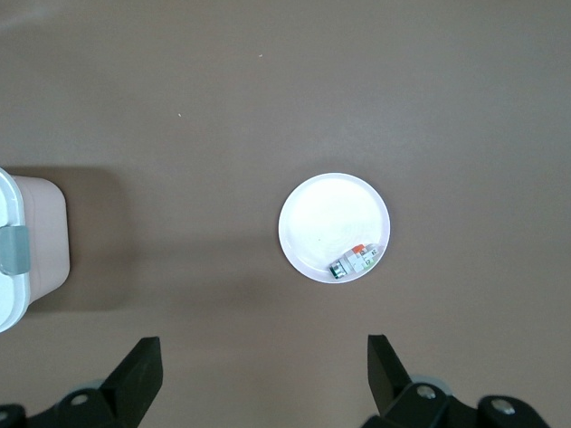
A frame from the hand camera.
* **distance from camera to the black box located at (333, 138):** Black box not visible
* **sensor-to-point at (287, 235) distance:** 60 centimetres
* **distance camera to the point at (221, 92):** 59 centimetres
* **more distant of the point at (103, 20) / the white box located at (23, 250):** The point at (103, 20)
